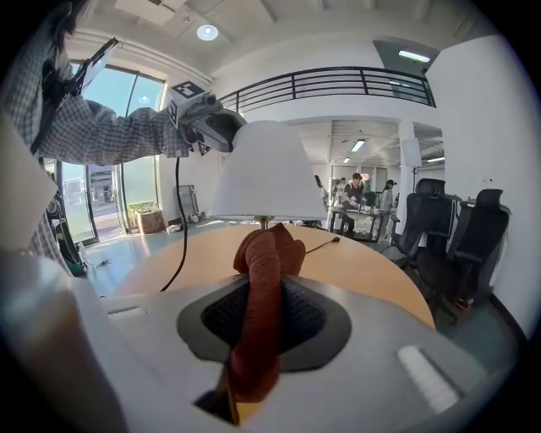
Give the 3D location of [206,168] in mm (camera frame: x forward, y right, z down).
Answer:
(3800, -2034, -1452)

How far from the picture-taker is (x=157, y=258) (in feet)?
1.307

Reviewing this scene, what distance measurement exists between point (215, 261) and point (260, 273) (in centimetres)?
40.3

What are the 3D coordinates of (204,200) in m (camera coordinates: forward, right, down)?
(3.892, -2.118, -0.399)

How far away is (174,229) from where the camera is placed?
250.9cm

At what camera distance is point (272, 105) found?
208.1 centimetres

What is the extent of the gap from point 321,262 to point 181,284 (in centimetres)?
46.0

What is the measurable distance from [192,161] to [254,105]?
2.337 meters

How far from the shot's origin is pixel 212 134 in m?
0.179

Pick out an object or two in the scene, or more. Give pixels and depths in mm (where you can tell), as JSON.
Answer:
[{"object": "cloth", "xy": [260, 279], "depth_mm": 91}, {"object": "lampshade", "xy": [264, 170]}]

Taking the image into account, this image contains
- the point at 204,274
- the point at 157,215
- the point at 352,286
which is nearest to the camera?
the point at 352,286

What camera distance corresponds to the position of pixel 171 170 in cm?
278.4

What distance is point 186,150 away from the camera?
228 millimetres

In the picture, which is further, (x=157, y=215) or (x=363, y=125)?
(x=157, y=215)

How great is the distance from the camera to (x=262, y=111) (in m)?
2.194

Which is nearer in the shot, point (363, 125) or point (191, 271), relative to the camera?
point (191, 271)

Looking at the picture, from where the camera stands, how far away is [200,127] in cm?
18.0

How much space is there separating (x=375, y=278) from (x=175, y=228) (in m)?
3.330
